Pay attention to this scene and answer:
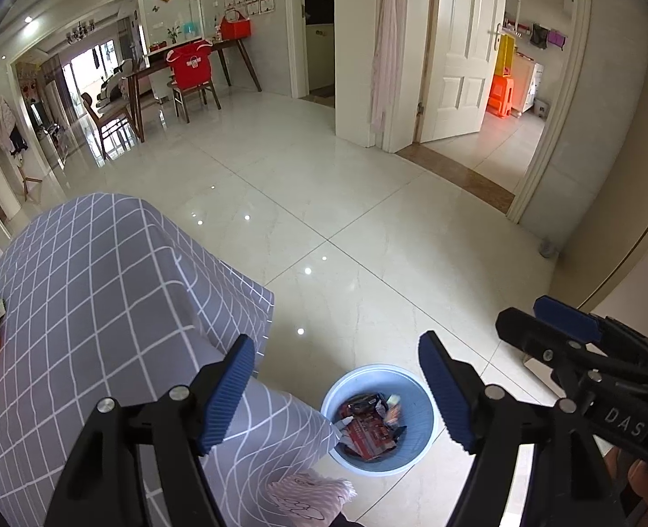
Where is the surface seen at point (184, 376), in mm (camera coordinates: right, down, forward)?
(-73, 58, 122)

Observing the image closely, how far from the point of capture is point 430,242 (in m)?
1.042

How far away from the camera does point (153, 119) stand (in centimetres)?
236.6

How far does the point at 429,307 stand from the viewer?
86.3 cm

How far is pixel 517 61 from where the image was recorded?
1772mm

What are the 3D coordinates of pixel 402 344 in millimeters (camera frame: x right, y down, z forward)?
(238, 245, 791)

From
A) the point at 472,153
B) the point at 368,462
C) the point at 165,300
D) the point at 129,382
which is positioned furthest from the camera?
the point at 472,153

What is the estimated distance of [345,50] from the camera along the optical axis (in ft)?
3.908

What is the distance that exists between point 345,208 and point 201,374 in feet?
3.741

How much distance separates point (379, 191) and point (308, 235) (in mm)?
429

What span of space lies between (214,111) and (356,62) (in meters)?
1.610

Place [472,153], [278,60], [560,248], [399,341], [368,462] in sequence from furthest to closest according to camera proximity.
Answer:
[278,60], [472,153], [560,248], [399,341], [368,462]

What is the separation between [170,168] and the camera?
1546 mm

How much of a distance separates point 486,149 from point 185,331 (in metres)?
2.084

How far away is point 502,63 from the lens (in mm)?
1726

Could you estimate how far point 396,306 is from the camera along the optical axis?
87.3 cm

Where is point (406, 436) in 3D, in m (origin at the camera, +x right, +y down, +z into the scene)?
(0.201, 0.432, 0.571)

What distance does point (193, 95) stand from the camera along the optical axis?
2.492 metres

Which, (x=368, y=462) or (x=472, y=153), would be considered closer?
(x=368, y=462)

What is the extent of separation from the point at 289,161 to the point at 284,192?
0.292m

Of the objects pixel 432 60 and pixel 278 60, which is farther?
pixel 278 60

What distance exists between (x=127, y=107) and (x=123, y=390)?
3343 millimetres

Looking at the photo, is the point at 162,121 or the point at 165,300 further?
the point at 162,121
